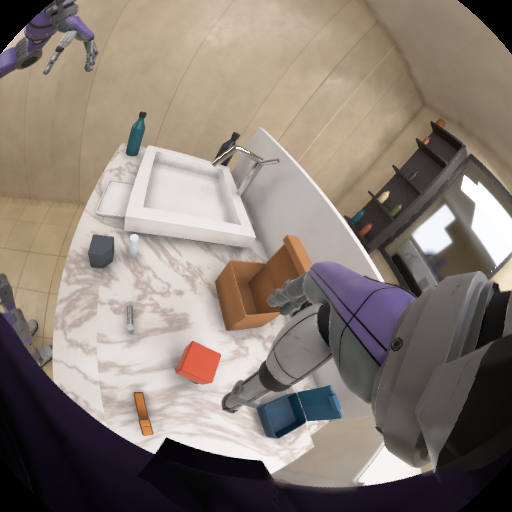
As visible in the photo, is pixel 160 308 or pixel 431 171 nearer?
pixel 160 308

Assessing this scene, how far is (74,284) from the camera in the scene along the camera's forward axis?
0.266m

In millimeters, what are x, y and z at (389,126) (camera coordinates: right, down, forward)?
(1439, -1396, 1443)

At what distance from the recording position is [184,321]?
36.7 centimetres

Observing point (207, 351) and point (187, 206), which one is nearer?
point (207, 351)

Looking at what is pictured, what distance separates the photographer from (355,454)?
16.81 inches

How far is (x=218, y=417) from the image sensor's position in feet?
0.889

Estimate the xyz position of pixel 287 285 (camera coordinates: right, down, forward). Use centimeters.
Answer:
(2.8, 2.6, 16.9)

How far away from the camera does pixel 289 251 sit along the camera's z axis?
376 millimetres

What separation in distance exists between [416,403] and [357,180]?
2515 millimetres

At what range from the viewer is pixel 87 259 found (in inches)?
12.23

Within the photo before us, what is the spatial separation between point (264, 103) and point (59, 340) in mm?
1617

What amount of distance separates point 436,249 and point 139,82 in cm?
262.8

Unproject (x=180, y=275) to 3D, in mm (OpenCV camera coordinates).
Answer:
(-174, 45, 429)

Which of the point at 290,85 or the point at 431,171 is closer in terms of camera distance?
the point at 290,85

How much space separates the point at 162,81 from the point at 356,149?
6.086 ft

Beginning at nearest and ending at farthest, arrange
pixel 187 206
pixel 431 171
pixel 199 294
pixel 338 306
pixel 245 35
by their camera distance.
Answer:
pixel 338 306
pixel 199 294
pixel 187 206
pixel 245 35
pixel 431 171

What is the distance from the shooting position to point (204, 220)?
1.624 ft

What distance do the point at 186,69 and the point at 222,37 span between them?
1.033ft

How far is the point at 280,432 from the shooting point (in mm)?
286

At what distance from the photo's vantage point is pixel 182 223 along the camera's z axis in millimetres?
446

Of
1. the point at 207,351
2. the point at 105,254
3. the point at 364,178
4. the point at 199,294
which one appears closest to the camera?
the point at 207,351

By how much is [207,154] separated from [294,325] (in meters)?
1.571
